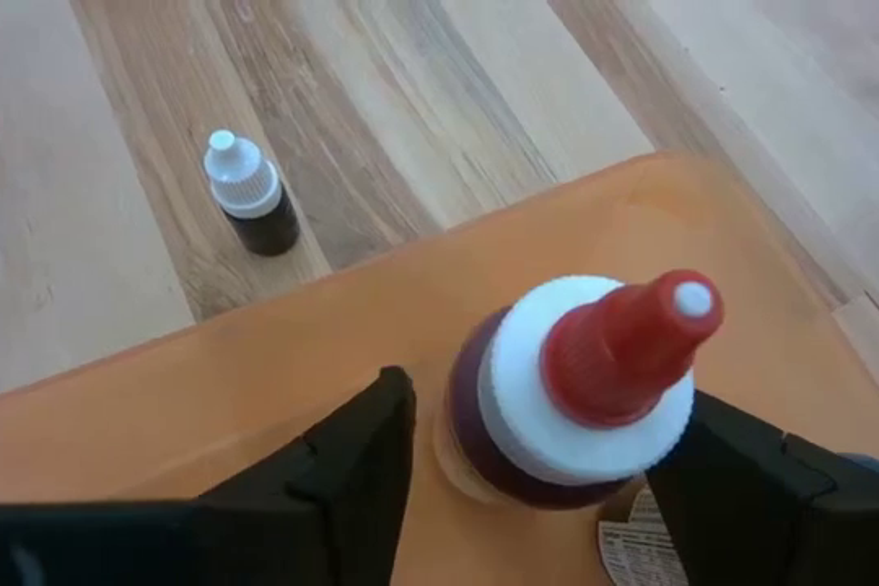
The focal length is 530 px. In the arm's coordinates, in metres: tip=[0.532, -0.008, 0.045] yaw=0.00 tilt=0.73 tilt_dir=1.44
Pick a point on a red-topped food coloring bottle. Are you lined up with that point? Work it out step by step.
Red-topped food coloring bottle: pixel (578, 391)
Where the gripper would land if lowered straight down: (525, 387)
Error right in the picture ~ -0.004 m
Error up in the picture ~ -0.010 m
Picture right, in the arm's axes = (cos(yaw), sin(yaw)) = (cos(0.00), sin(0.00)) = (1.000, 0.000)
Picture up, in the arm's axes = (-sin(yaw), cos(yaw)) = (0.000, 1.000)
Move = error right * picture right + error up * picture up = -0.004 * (1.000, 0.000) + (-0.010) * (0.000, 1.000) = (-0.004, -0.010) m
Goal = tip + move = (0.532, -0.008) + (-0.004, -0.010) = (0.528, -0.018) m
Distance to move = sqrt((-0.004)**2 + (-0.010)**2) = 0.011 m
Lined up (within 0.02 m)? 0.011 < 0.02, so yes
